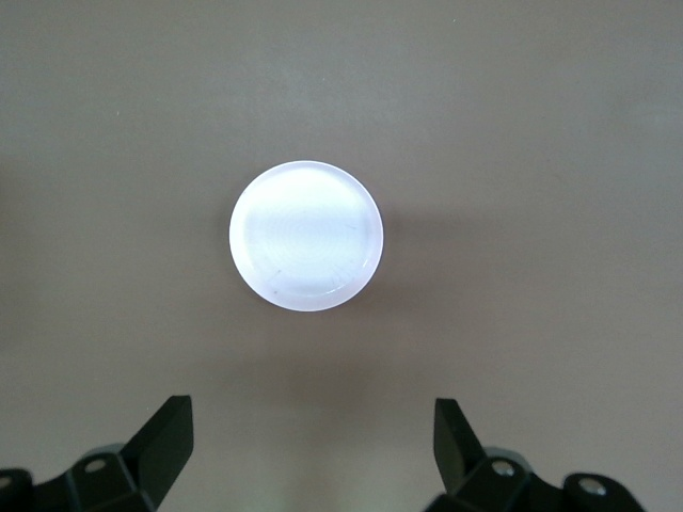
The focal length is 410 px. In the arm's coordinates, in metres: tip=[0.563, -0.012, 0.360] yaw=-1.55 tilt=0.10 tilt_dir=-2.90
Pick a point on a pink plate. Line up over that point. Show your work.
Pink plate: at (306, 252)
Where the gripper would land: (325, 243)
Error right in the image: about -0.024 m
Error up in the image: about -0.011 m
Image right, in the arm's axes = (cos(yaw), sin(yaw)) = (cos(-1.55), sin(-1.55)) = (0.021, -1.000)
Image up, in the arm's axes = (-sin(yaw), cos(yaw)) = (1.000, 0.021)
Move = error right * image right + error up * image up = -0.024 * (0.021, -1.000) + (-0.011) * (1.000, 0.021) = (-0.012, 0.024) m
New position = tip + move = (0.563, -0.012) + (-0.012, 0.024) = (0.551, 0.012) m
Length of the move = sqrt((-0.012)^2 + 0.024^2) = 0.027 m
Lined up before the move (within 0.02 m)? 0.027 >= 0.02, so no
